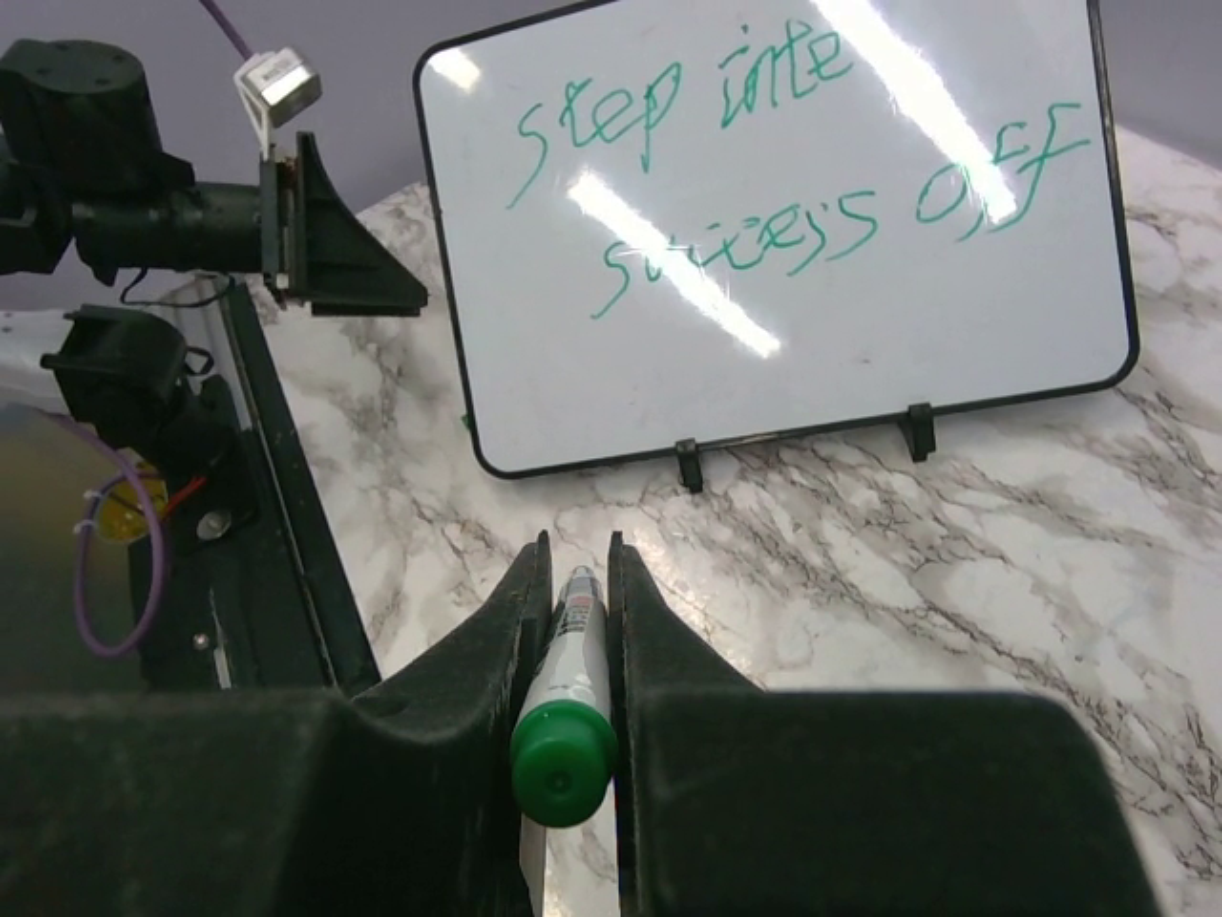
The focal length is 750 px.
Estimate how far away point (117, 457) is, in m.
0.614
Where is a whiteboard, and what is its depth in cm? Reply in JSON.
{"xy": [736, 220], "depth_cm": 48.0}
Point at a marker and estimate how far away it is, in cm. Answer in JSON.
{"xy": [562, 746], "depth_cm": 7.8}
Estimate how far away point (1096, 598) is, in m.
0.401
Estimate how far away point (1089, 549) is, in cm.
41.8
